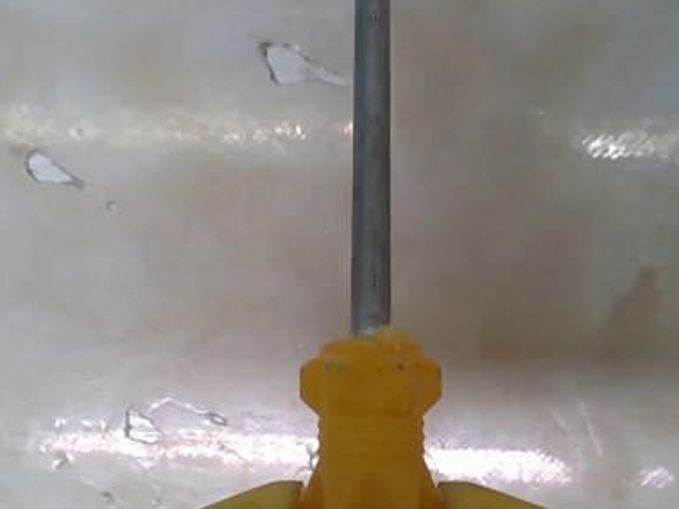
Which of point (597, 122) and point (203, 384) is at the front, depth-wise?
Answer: point (597, 122)
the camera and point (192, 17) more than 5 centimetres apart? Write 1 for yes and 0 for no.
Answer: 1
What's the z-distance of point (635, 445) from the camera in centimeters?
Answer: Roughly 13.1 centimetres from the viewpoint.
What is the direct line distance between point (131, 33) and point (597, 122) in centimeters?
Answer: Somewhere around 8.6 centimetres.
